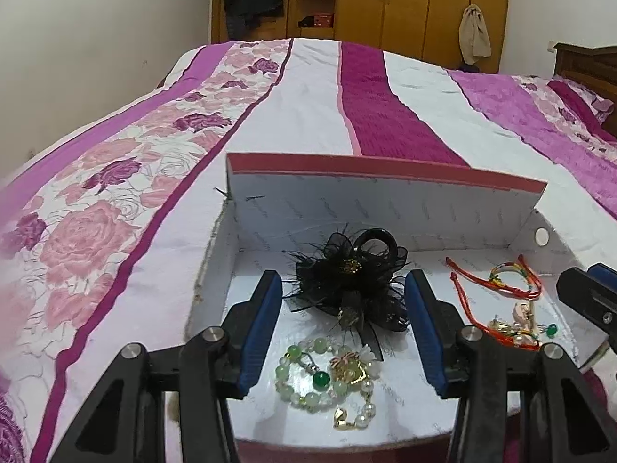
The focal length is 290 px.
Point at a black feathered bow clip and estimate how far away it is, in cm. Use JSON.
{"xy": [348, 281], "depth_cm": 16.7}
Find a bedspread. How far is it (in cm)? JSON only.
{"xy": [92, 194], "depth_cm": 25.6}
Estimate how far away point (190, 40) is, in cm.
218.1
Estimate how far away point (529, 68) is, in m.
1.778
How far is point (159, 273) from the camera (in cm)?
19.1
